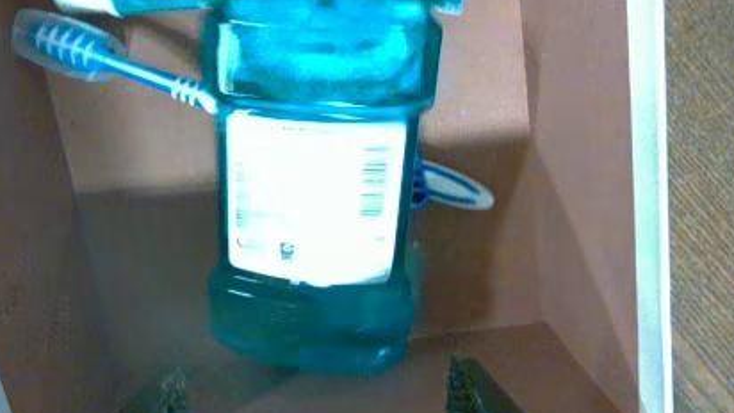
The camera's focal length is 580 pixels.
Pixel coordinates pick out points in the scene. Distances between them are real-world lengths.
distance from point (451, 161) to point (29, 66) is roughly 17 centimeters
Along the camera's viewing axis, point (592, 328) is 20 centimeters out.
The depth of point (109, 232) is 23 centimeters.
